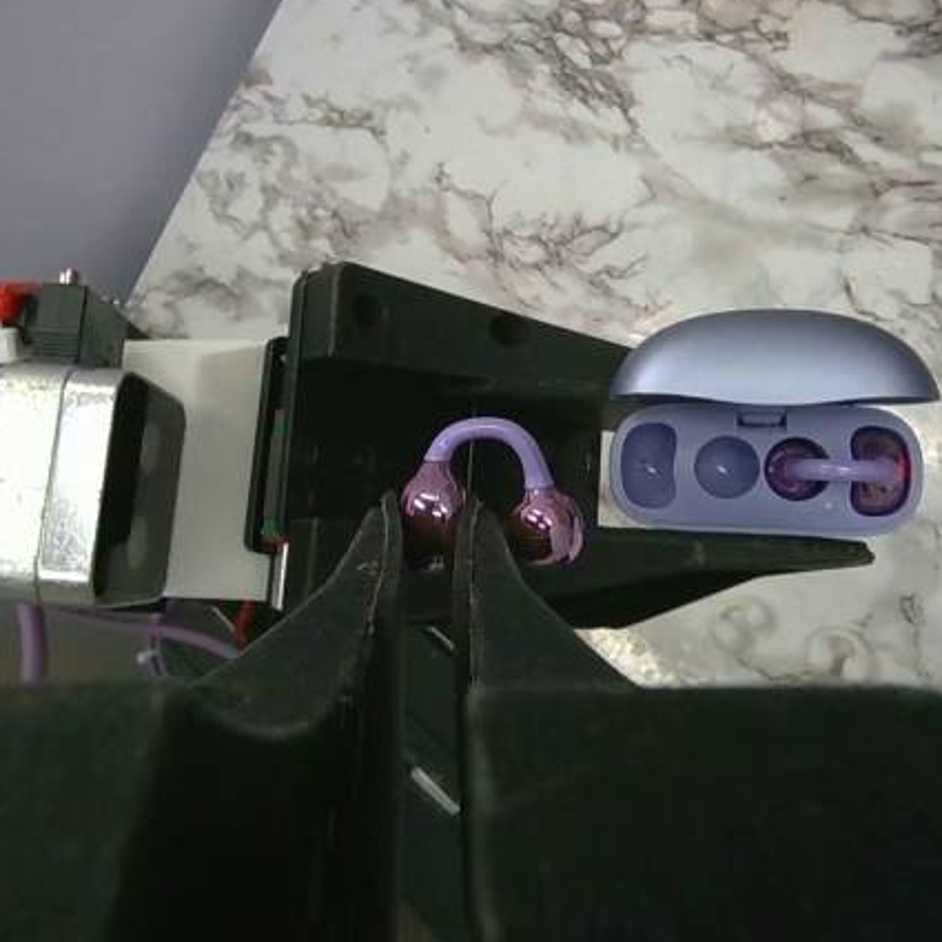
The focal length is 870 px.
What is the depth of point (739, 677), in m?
0.41
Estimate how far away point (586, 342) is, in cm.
19.3
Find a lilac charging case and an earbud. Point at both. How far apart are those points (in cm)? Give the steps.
Lilac charging case: at (745, 393), depth: about 15.9 cm
Earbud: at (548, 526), depth: about 14.1 cm
Gap in the image plane: about 4.4 cm
Depth gap = 15.9 - 14.1 = 1.8 cm
Straight-line distance = sqrt(gap in the image plane^2 + depth gap^2) = sqrt(4.4^2 + 1.8^2) = 4.8 cm
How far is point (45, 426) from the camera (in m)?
0.14
